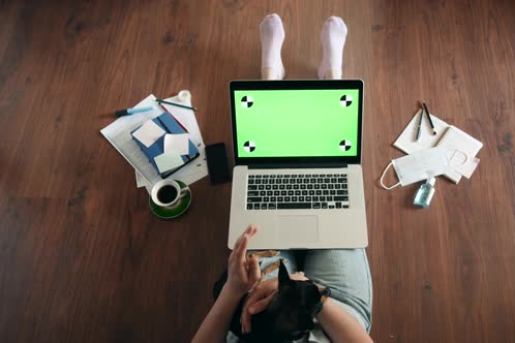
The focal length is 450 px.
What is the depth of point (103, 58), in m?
1.577
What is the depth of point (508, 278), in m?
1.303
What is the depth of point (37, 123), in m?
1.481
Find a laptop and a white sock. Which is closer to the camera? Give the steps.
Laptop: at (298, 164), depth ≈ 125.1 cm
White sock: at (271, 48), depth ≈ 152.0 cm
Compare the depths: 125.1 < 152.0
Answer: laptop
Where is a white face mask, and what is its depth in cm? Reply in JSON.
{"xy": [419, 166], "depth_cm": 139.9}
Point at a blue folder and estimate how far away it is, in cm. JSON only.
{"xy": [158, 144], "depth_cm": 139.0}
